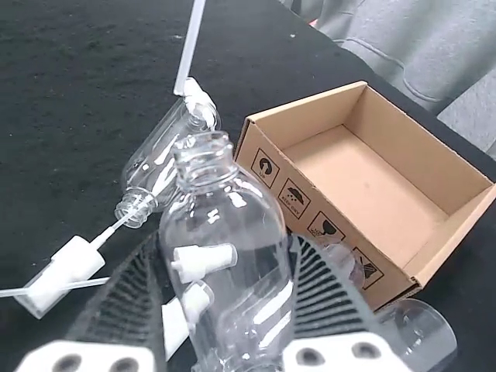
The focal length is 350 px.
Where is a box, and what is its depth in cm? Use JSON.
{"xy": [372, 179], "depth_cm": 33.7}
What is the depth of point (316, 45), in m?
0.497
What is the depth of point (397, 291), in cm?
22.0
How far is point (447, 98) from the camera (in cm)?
58.1
